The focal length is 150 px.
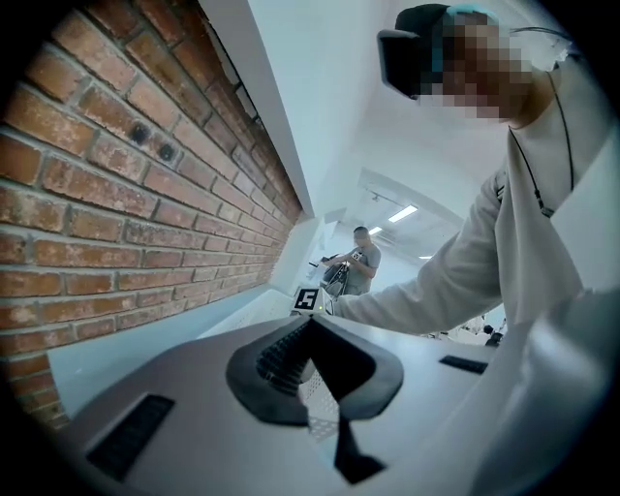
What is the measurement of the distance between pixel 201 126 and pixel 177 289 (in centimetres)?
46.9

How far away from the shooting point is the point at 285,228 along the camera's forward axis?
110.1cm

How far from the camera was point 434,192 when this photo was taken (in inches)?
50.33

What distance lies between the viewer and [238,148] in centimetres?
37.9

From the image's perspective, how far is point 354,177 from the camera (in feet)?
4.224

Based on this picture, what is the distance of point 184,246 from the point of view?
34.4 cm

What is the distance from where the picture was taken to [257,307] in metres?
0.374

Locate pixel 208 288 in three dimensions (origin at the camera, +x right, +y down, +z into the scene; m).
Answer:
(-0.416, 0.179, 0.510)

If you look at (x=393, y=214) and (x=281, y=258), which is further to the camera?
(x=393, y=214)

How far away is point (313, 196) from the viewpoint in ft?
2.964

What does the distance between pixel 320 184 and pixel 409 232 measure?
4904 mm

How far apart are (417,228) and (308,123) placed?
4872mm

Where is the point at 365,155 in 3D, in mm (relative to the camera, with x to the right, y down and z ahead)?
(603, -979, 1395)

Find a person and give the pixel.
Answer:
(360,259)

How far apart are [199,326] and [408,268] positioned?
6.664 metres

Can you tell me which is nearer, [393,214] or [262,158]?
[262,158]

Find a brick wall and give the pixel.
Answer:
(127, 193)

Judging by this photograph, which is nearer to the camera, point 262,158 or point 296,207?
point 262,158

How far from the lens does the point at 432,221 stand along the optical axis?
3.264 meters
